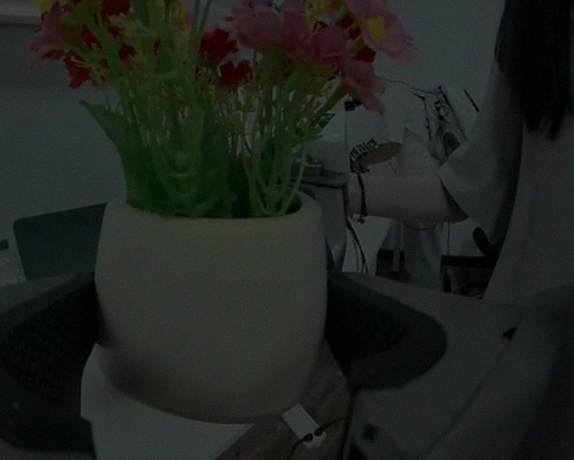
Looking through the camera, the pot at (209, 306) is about 6.1 centimeters away.
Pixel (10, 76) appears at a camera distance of 30.8 centimeters.
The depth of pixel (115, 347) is 6.6 centimeters.
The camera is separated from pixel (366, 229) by 99.3 centimeters.
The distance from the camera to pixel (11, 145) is 39.2 centimeters.
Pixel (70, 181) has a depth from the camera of 59.7 centimeters.
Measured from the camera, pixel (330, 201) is 18.3 centimeters away.
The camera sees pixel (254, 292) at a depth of 6.5 centimeters.
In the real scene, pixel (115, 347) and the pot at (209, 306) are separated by 4.1 centimeters, point to point.
